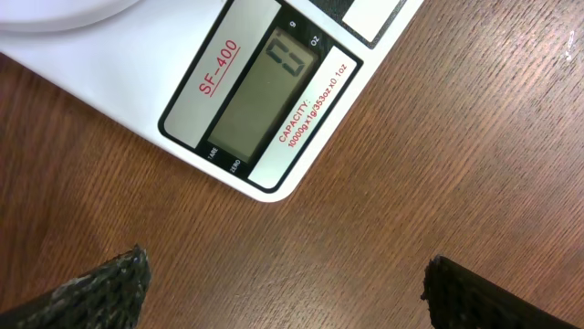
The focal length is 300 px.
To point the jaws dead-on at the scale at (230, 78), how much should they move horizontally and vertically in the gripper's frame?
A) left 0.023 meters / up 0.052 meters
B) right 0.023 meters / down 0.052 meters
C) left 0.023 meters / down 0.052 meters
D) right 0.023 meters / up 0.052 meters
A) left 0.023 meters / up 0.052 meters
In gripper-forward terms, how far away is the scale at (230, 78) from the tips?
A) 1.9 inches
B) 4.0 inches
A) 1.9 inches
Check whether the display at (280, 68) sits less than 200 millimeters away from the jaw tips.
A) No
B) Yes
B) Yes
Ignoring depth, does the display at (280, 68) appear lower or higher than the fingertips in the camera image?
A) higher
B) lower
A) higher
